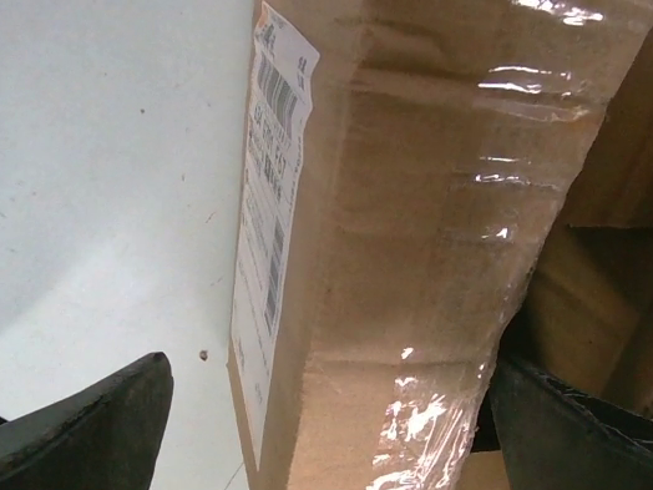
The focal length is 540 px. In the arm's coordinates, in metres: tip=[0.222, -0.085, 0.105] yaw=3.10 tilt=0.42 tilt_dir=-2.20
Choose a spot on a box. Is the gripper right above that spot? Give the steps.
Box: at (428, 109)
Spot straight below the gripper: (328, 364)
Offset right in the image ≈ 0.011 m
Offset up in the image ≈ 0.073 m
Image right, in the arm's axes = (cos(yaw), sin(yaw)) = (cos(3.10), sin(3.10)) = (-0.999, 0.042)
Image up, in the arm's axes = (-sin(yaw), cos(yaw)) = (-0.042, -0.999)
Move = offset right × image right + offset up × image up = 0.011 × (-0.999, 0.042) + 0.073 × (-0.042, -0.999) = (-0.014, -0.072) m
New position = tip + move = (0.222, -0.085) + (-0.014, -0.072) = (0.208, -0.157) m
Distance to move = √((-0.014)² + (-0.072)²) = 0.073 m
Lined up (within 0.02 m)? 0.073 ≥ 0.02, so no
